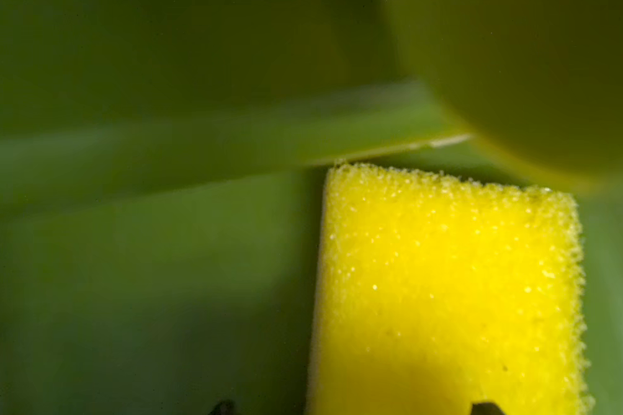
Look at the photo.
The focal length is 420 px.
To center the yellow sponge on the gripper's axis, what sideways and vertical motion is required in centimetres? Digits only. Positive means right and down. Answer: 2.3, -1.2
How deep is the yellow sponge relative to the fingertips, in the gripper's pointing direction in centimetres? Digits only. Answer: 1.1
